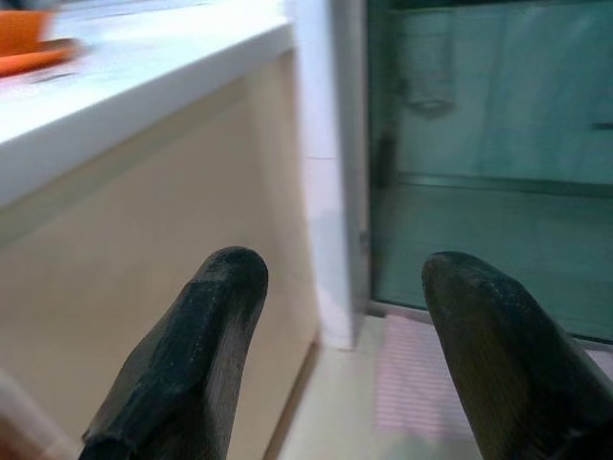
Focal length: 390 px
Query: Is there a pink mat in view?
Result: yes
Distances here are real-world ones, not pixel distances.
Query: Could you work out the distance between pixel (215, 75) and pixel (39, 427)?
Result: approximately 0.378 metres
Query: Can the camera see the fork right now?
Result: no
Query: What's the camera's distance to pixel (58, 207)?
Result: approximately 0.285 metres
